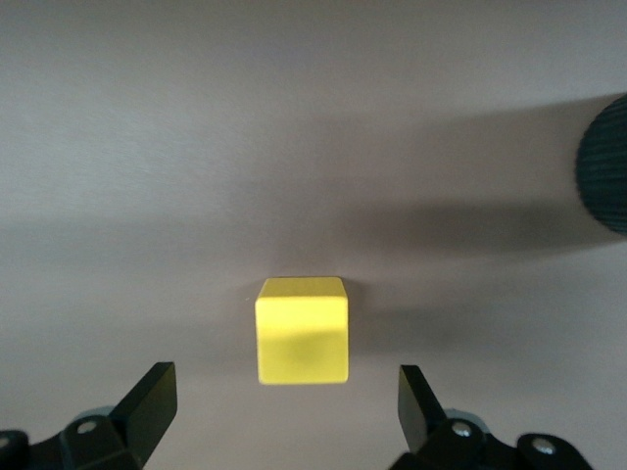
The distance from the fingertips to the block is 0.04 m.
